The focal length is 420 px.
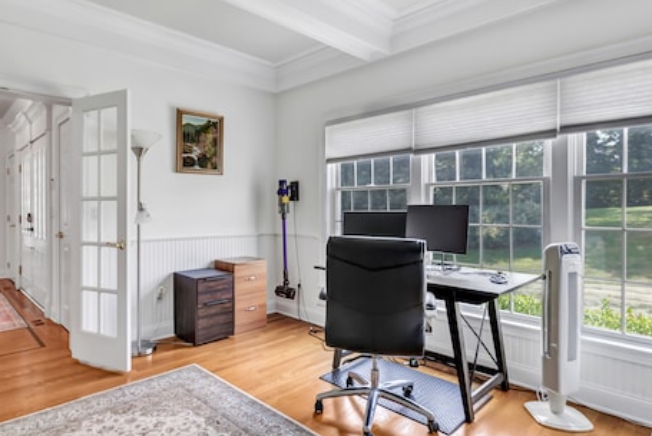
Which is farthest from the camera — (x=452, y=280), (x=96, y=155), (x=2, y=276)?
(x=2, y=276)

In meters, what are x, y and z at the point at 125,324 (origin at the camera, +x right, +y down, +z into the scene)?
(-1.47, 0.78, 2.91)

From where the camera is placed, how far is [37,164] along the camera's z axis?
4765 mm

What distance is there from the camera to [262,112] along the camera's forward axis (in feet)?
15.1

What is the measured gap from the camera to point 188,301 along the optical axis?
363 cm

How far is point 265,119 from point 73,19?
206 centimetres

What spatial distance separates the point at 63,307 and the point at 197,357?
1668mm

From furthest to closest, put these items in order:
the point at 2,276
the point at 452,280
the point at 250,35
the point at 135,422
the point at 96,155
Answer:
the point at 2,276
the point at 250,35
the point at 96,155
the point at 452,280
the point at 135,422

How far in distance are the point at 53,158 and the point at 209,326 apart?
2367mm

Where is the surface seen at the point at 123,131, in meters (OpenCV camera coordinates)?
(-1.48, -0.63, 2.93)

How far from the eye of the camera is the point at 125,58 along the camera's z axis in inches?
135

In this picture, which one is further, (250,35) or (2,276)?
(2,276)

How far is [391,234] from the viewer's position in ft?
10.5

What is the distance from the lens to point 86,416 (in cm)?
222

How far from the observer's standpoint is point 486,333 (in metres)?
3.17

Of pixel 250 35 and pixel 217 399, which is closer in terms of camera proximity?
pixel 217 399

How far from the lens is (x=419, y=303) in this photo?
217 centimetres

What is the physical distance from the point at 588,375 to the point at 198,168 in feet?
11.3

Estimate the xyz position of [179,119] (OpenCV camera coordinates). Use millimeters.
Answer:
(-1376, -916, 3815)

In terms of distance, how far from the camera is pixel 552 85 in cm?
284

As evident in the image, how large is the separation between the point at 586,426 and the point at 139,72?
13.3 feet

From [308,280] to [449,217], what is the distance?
1.85 metres

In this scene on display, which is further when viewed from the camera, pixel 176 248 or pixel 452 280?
pixel 176 248
